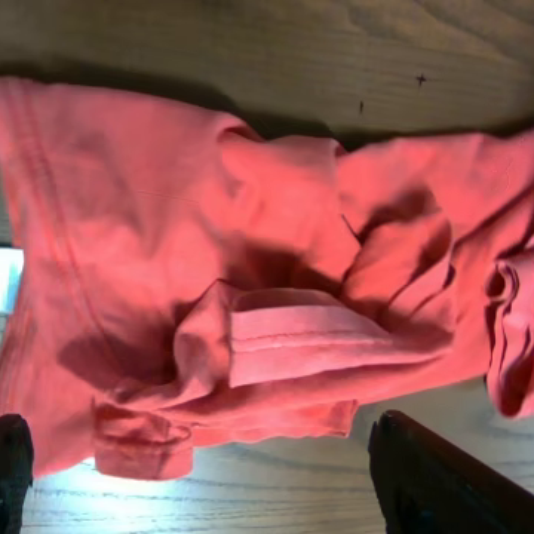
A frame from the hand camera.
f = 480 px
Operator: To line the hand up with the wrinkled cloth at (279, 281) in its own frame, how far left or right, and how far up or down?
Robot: Right by 41 mm and down by 45 mm
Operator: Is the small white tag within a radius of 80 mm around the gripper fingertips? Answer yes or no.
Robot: No
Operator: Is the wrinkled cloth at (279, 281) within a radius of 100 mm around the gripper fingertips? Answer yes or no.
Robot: No
